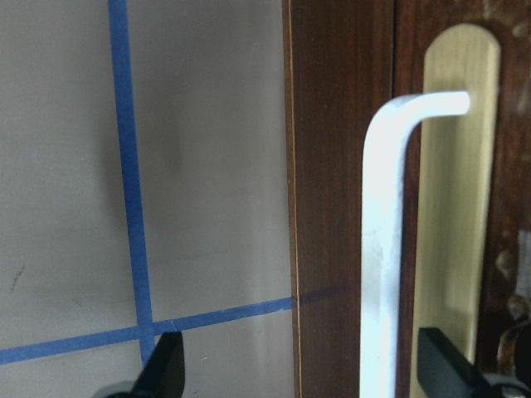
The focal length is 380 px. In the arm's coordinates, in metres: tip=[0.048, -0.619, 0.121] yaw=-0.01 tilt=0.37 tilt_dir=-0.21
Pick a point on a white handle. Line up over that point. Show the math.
White handle: pixel (393, 123)
Spot straight below the gripper: (223, 252)
Error right in the image ~ 0.016 m
Error up in the image ~ 0.086 m
Image right, in the arm's axes = (cos(yaw), sin(yaw)) = (cos(-0.01), sin(-0.01)) = (1.000, -0.010)
Image up, in the arm's axes = (-sin(yaw), cos(yaw)) = (0.010, 1.000)
Move = error right * image right + error up * image up = 0.016 * (1.000, -0.010) + 0.086 * (0.010, 1.000) = (0.017, 0.086) m
New position = tip + move = (0.048, -0.619) + (0.017, 0.086) = (0.065, -0.533) m
Distance to move = sqrt(0.017**2 + 0.086**2) = 0.088 m
Lined up to begin with (within 0.02 m)? 0.088 >= 0.02, so no
